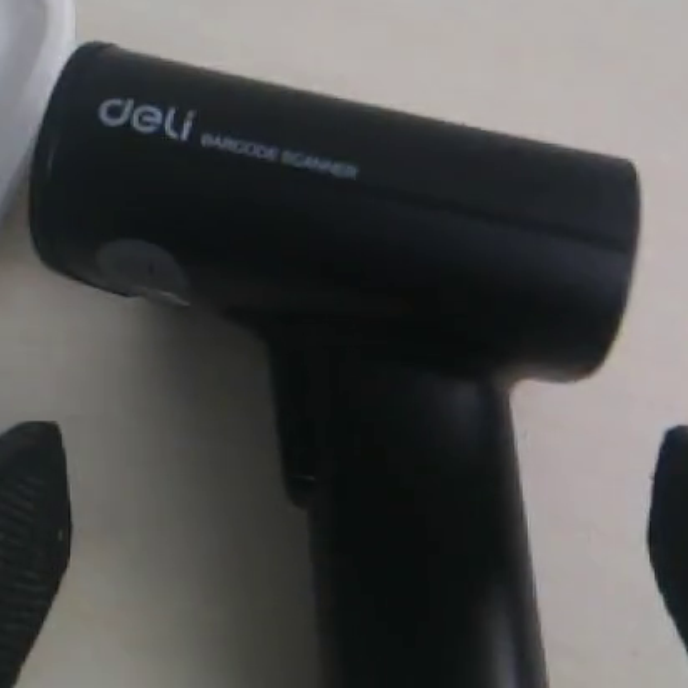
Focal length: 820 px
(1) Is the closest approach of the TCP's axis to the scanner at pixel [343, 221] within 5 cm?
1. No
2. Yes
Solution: 2. Yes
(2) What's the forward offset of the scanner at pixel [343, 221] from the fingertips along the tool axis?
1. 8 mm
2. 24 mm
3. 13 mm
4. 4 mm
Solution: 2. 24 mm
